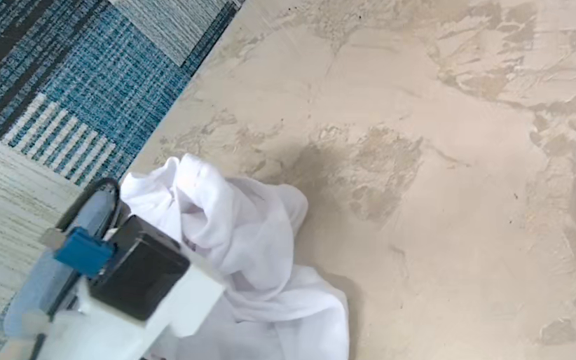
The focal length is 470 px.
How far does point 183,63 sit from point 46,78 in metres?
0.176

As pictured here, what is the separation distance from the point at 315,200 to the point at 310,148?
62 millimetres

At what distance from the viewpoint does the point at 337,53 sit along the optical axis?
1.740 feet

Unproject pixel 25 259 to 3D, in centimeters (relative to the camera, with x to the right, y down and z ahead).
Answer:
(-30.9, 9.6, 71.2)

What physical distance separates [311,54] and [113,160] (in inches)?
13.49

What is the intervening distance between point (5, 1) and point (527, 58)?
23.39 inches

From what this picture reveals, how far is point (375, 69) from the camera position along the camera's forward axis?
47.1 cm

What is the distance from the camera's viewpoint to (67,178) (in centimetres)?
72.8

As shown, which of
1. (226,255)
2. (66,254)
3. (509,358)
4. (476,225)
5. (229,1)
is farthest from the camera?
(229,1)

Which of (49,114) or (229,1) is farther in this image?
(229,1)

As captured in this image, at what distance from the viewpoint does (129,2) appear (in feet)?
2.451

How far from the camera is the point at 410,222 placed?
0.348 metres

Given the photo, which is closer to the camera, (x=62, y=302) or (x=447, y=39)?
(x=62, y=302)

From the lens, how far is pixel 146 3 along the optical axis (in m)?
0.760

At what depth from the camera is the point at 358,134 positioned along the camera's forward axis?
43.8cm

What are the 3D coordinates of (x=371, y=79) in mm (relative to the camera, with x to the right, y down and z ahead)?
(85, -93, 468)

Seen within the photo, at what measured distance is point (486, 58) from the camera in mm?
382

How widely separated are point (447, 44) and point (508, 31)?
0.194 feet

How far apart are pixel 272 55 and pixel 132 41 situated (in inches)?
9.26

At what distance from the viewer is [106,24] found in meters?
0.732

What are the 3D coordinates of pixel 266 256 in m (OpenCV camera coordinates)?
(-0.012, 0.054, 0.370)

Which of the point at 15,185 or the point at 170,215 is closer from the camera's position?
the point at 170,215

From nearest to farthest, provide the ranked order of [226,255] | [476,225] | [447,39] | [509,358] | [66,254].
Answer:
[66,254] < [509,358] < [476,225] < [226,255] < [447,39]
